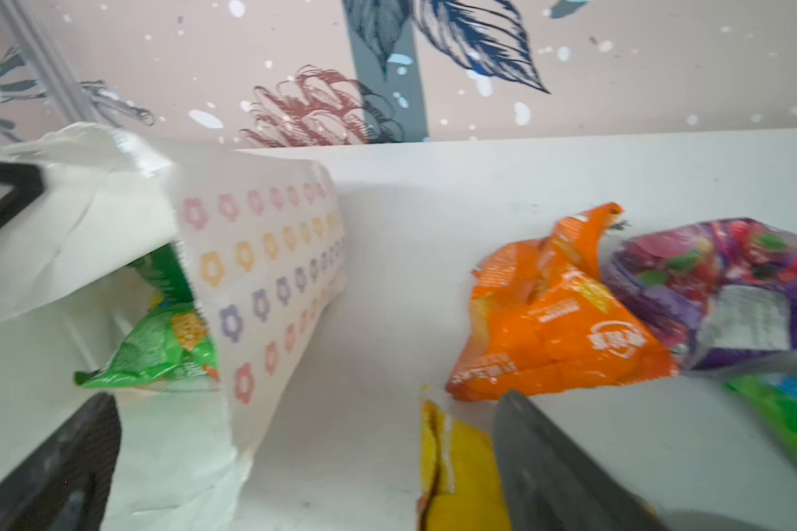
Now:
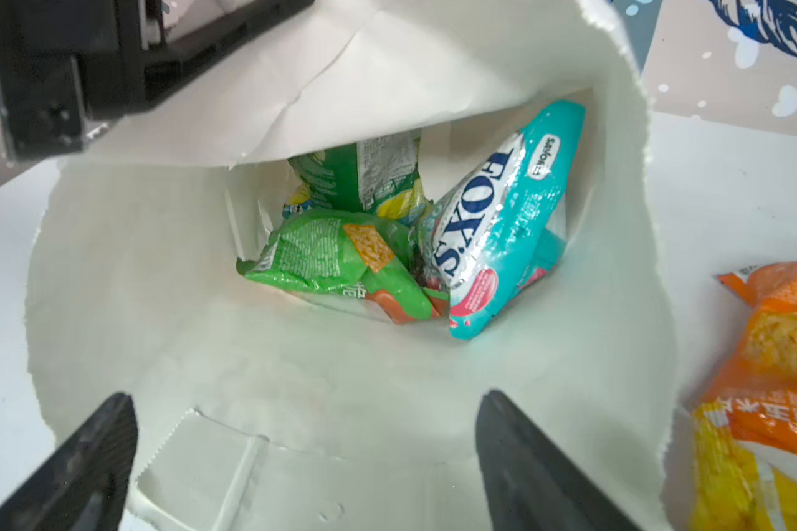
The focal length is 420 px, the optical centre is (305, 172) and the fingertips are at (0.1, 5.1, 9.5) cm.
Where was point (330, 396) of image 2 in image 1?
[153, 465]
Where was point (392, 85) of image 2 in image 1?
[142, 215]
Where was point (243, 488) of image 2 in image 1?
out of view
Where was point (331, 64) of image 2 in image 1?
[81, 218]
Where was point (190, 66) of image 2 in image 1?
out of view
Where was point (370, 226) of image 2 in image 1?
[191, 311]
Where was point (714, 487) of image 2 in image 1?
[422, 450]
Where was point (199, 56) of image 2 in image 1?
out of view
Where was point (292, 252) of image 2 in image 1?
[130, 352]
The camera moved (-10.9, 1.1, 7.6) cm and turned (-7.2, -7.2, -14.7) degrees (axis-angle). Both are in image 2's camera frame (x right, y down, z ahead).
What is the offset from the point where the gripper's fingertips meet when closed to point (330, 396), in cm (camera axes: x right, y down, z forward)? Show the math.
In image 1: (153, 465)
Lens distortion: small
With the camera's turn undone = (153, 465) rotated by (7.2, 7.2, 14.7) degrees = (163, 347)
Parallax in x = 163 - 330 = -167 px
Pixels from centre = 163 - 305 = -142 px
Depth = (focal length * move right - pixels from centre * move ahead) / parallax = (420 * (-10.9) - (-142) * 7.6) / (-167) = (-4578 - (-1079.2)) / (-167) = -3498.8 / (-167) = 21.0 cm
Right of the camera: about 1.3 cm
Down from the camera: about 10.4 cm
From the fingertips = (right, down, depth) - fingertips = (1.3, 10.4, 21.0) - (0.1, 5.1, 9.5) = (1.2, 5.3, 11.5) cm
If I closed now, would that point be between the fingertips? no
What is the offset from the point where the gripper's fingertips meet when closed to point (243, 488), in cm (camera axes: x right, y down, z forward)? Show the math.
In image 1: out of view, so can't triangulate
Depth by eye: about 15.4 cm
Right of the camera: about -2.3 cm
Down from the camera: about 10.8 cm
From the fingertips = (right, down, depth) - fingertips = (-2.3, 10.8, 15.4) - (0.1, 5.1, 9.5) = (-2.4, 5.7, 5.9) cm
If I closed now, would that point be between the fingertips? no
